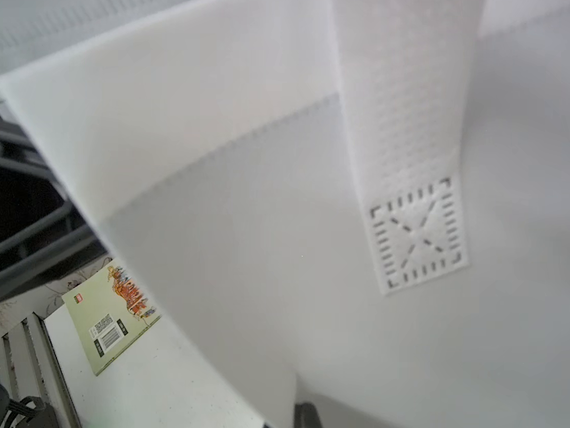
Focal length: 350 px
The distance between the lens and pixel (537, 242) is 7.8cm.
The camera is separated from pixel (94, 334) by 43.5cm.
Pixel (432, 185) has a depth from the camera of 7.1cm.
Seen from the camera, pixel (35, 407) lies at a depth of 35.8cm.
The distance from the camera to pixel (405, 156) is 6.8cm.
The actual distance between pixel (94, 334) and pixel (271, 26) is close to 47.6cm.
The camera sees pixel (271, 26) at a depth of 6.3cm.
